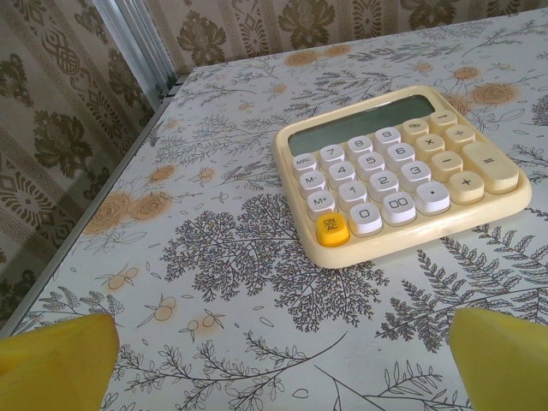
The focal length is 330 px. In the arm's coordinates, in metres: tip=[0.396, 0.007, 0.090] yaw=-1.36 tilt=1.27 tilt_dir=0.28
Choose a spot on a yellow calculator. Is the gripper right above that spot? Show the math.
Yellow calculator: pixel (402, 170)
Going straight down, the gripper lands at: (319, 404)
Offset right in the image: about 0.061 m
Offset up in the image: about 0.108 m
Image right, in the arm's axes = (cos(yaw), sin(yaw)) = (cos(-1.36), sin(-1.36)) = (0.209, -0.978)
Image up, in the arm's axes = (-sin(yaw), cos(yaw)) = (0.978, 0.209)
Move = offset right * image right + offset up * image up = 0.061 * (0.209, -0.978) + 0.108 * (0.978, 0.209) = (0.118, -0.037) m
Goal = tip + move = (0.396, 0.007) + (0.118, -0.037) = (0.514, -0.030) m
Length of the move = sqrt(0.118^2 + (-0.037)^2) = 0.124 m
Lined up (within 0.02 m)? 0.124 >= 0.02, so no
